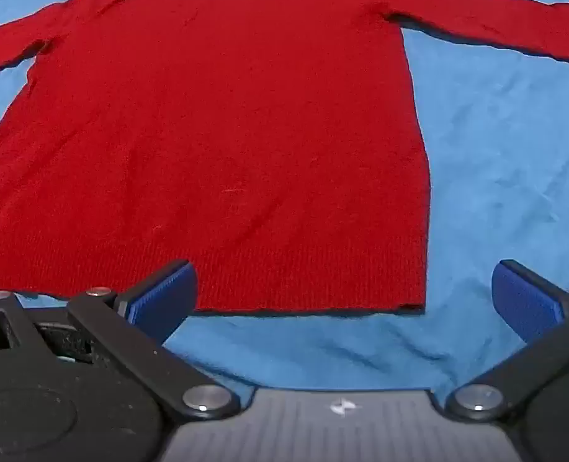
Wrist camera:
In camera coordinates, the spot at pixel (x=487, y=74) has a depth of 46.2 cm.
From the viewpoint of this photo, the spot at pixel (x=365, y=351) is 30.2 cm away.
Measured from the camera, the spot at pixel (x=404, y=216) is 34.8 cm away.
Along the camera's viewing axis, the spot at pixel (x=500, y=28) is 48.5 cm out.
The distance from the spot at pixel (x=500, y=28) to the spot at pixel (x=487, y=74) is 8.5 cm.
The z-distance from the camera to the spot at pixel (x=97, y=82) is 49.1 cm.
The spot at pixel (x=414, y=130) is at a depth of 39.7 cm.
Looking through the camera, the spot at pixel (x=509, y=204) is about 36.5 cm away.
